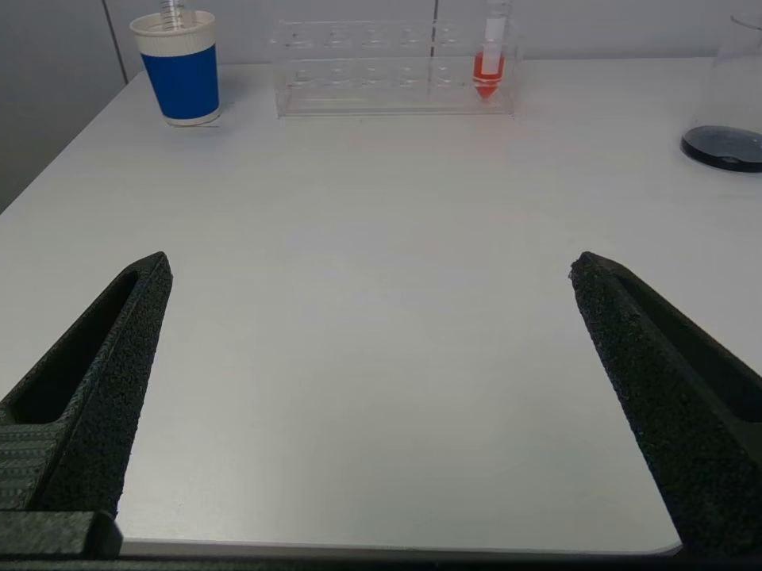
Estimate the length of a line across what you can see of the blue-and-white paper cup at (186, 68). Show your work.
Physical span ~ 6.3 cm
Endpoints: (148, 71), (216, 67)
Span in pixels = sqrt((216 - 148)**2 + (71 - 67)**2) = 68 px
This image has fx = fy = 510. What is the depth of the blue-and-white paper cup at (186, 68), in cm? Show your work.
Distance = focal length * physical span / span in pixels = 510 * 6.3 / 68 = 47.2 cm
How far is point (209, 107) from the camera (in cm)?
51.6
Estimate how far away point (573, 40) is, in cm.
63.1
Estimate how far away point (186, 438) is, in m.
0.243
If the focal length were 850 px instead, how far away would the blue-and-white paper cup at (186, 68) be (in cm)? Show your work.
Distance = focal length * physical span / span in pixels = 850 * 6.3 / 68 = 78.8 cm
